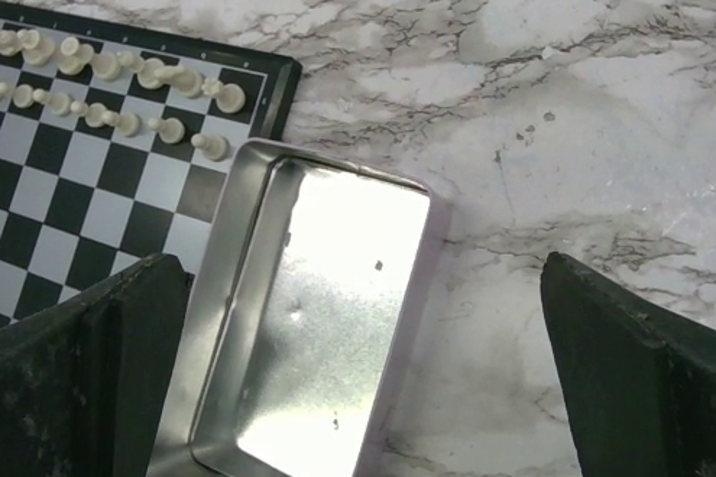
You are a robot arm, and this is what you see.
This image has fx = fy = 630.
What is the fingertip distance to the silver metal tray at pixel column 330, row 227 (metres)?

~0.219 metres.

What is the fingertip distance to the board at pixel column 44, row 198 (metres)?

~0.341 metres.

